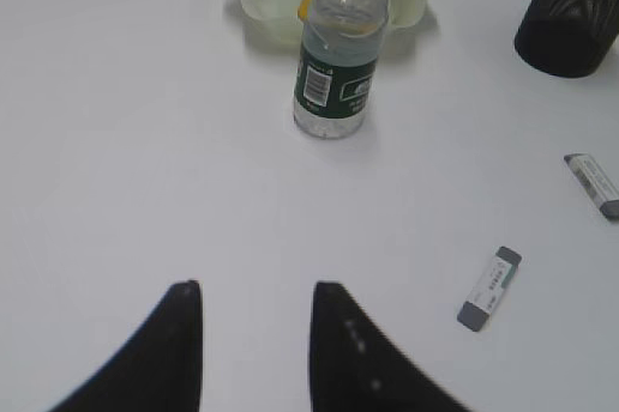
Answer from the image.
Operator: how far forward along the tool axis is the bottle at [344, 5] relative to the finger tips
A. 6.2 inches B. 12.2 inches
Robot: B. 12.2 inches
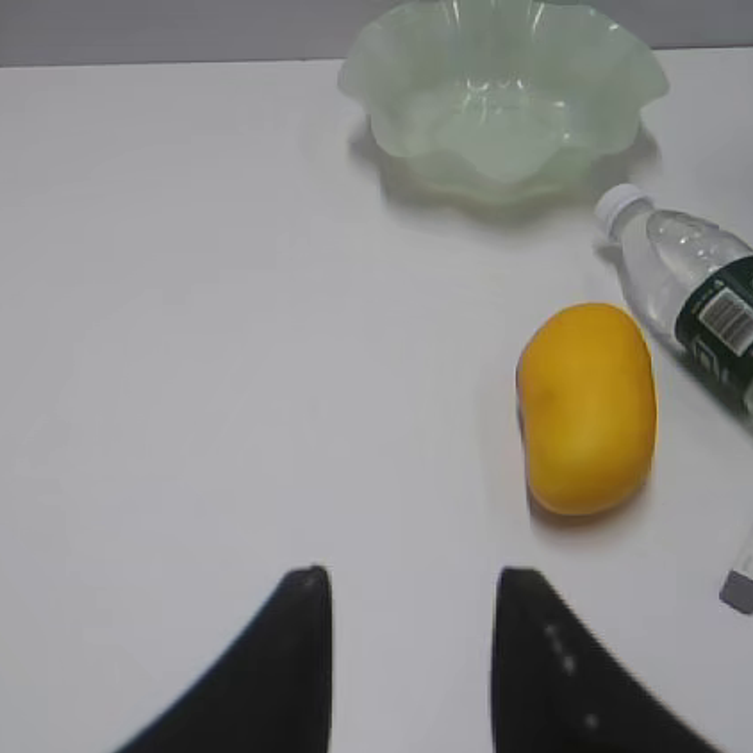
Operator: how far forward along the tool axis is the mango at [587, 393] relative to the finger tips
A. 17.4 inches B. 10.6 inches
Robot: B. 10.6 inches
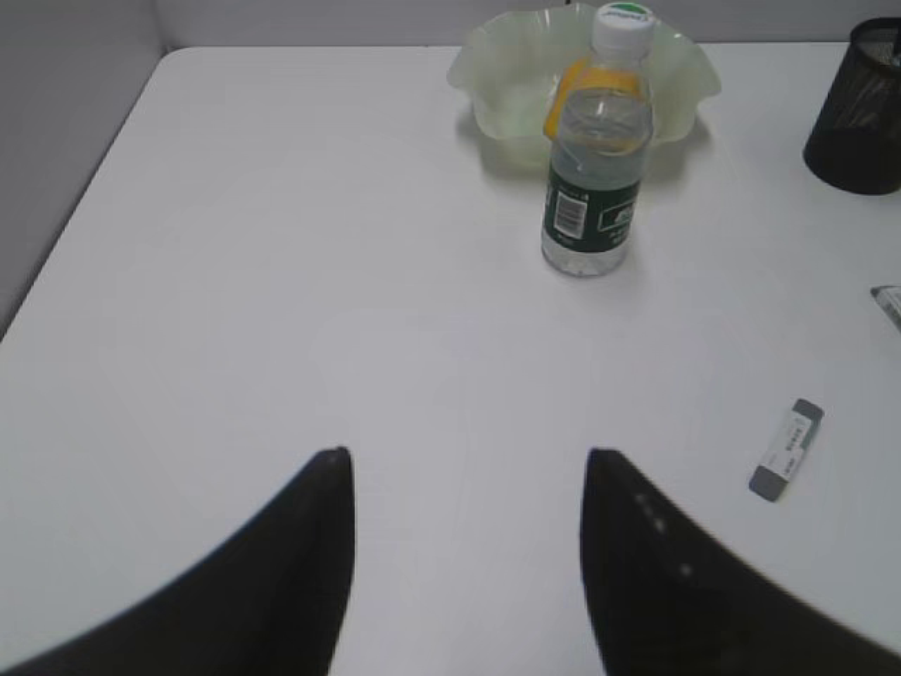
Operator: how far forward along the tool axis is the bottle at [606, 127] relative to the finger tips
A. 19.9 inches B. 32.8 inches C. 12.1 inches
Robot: C. 12.1 inches
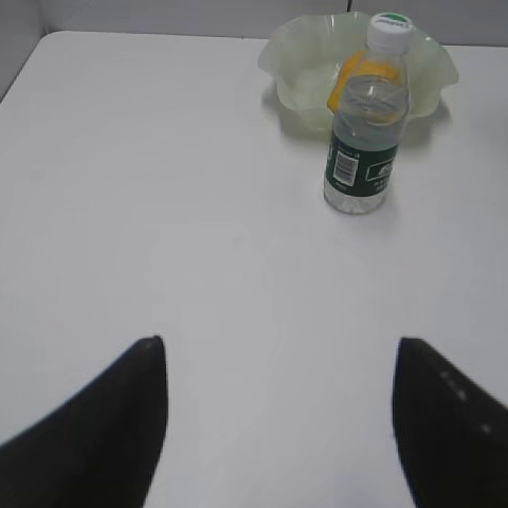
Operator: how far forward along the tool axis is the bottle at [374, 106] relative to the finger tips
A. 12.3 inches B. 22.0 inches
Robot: A. 12.3 inches
